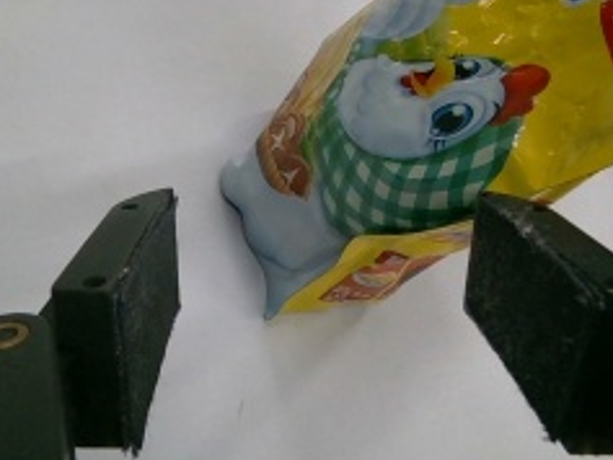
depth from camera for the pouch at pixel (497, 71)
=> 12.7 cm
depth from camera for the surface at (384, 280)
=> 16.5 cm
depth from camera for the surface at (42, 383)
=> 6.0 cm
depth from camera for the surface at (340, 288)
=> 16.3 cm
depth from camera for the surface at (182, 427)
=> 15.0 cm
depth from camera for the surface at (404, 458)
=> 18.7 cm
